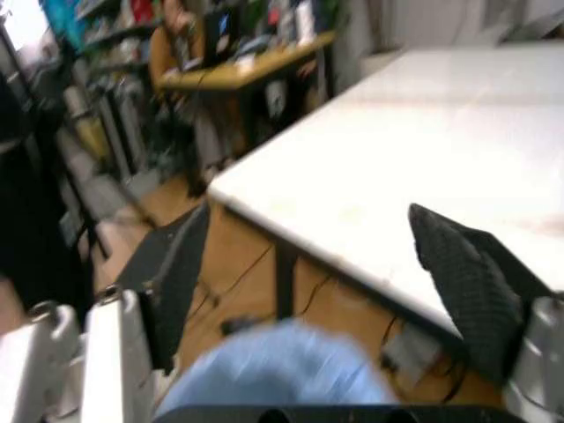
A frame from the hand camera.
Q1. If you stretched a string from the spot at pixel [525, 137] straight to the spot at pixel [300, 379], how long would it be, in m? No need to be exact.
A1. Roughly 0.46 meters in a straight line.

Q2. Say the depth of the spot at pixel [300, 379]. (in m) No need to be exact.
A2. The camera is 0.20 meters from the spot at pixel [300, 379].

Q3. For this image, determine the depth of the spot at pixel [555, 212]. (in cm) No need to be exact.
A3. Approximately 30 centimeters.

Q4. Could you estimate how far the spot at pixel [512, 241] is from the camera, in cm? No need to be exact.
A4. Roughly 29 centimeters.

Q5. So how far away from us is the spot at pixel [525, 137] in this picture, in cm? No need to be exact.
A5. It's about 42 centimeters away.

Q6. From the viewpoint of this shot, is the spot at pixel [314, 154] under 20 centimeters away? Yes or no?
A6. no

